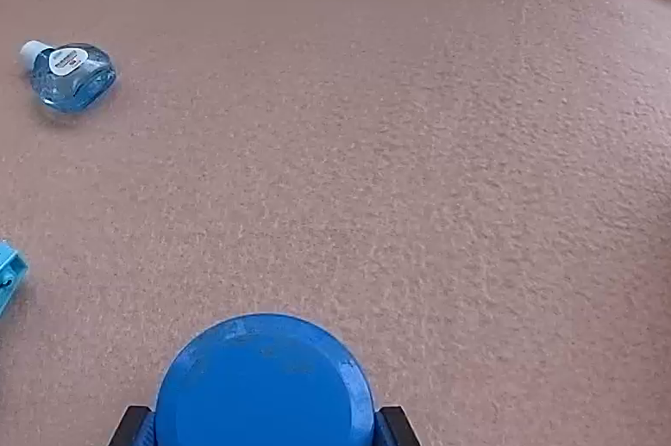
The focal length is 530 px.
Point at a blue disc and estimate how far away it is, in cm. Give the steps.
Pixel: (266, 409)
Endpoints: (155, 421), (373, 421)
Apparent span = 373 − 155 = 218 px
True span ≈ 4.5 cm
Depth = focal length × true span / apparent span = 530 × 4.5 / 218 = 10.9 cm
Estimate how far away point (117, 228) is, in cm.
16.6
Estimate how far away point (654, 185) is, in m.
0.149
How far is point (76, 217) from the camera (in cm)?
17.1
